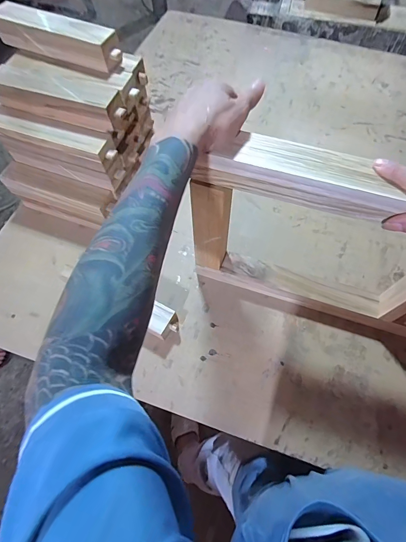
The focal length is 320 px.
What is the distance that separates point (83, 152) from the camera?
1.707 ft

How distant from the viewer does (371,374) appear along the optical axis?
0.532 meters

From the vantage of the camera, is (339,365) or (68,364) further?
(339,365)

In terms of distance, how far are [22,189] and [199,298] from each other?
15.46 inches

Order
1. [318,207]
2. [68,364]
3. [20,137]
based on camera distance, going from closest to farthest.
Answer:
[68,364]
[318,207]
[20,137]

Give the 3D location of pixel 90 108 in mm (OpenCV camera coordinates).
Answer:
(-176, -257, 505)

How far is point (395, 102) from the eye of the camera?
808mm

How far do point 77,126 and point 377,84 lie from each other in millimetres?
806

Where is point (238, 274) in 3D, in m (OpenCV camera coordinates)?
(0.064, 0.005, 0.568)

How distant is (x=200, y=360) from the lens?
55.4cm

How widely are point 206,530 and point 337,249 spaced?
3.631ft

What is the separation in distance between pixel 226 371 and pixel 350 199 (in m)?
0.350

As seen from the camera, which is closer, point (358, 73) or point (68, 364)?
point (68, 364)

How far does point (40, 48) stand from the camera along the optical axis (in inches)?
21.22

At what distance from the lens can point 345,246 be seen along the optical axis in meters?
0.630

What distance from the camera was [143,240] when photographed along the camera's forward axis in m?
0.254

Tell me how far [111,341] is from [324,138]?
0.745 m

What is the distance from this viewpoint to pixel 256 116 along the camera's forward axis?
2.573 feet

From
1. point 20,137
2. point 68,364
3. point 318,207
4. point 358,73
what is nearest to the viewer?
point 68,364

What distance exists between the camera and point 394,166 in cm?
29.9

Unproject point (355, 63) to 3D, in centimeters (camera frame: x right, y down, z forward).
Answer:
(43.9, -59.8, 87.5)

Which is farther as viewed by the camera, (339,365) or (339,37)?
(339,37)

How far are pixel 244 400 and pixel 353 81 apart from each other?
0.884m
